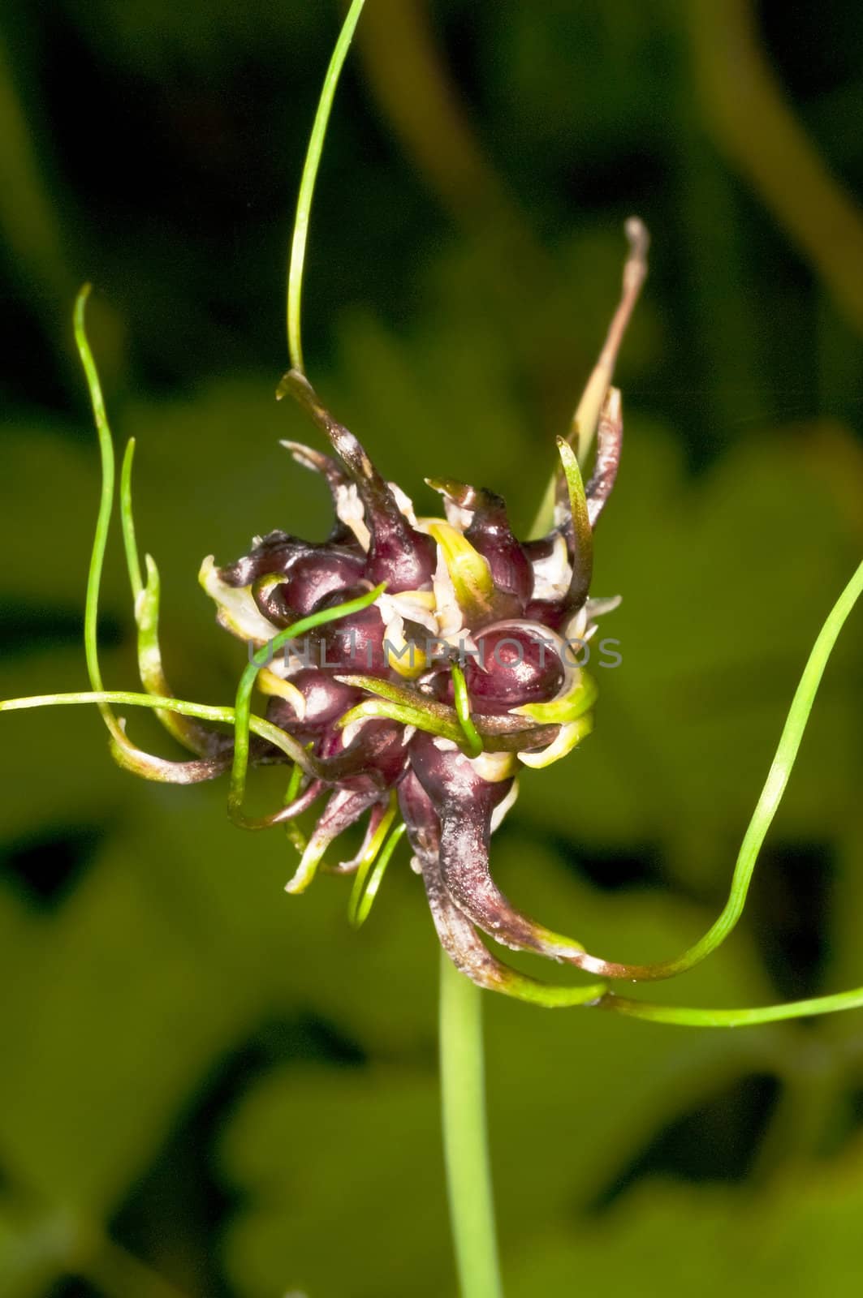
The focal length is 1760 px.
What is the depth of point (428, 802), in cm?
9.5
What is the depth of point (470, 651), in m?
0.09
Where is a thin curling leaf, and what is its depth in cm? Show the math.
Position in the image: (97, 565)
Edges: (82, 289), (136, 771)
Size in pixels = sqrt((136 - 82)^2 + (771 - 289)^2) = 485 px
Actual size ≈ 2.6 cm
Distance = focal length * actual size / size in pixels = 1760 * 2.6 / 485 = 9.4 cm
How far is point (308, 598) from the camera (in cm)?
9.6
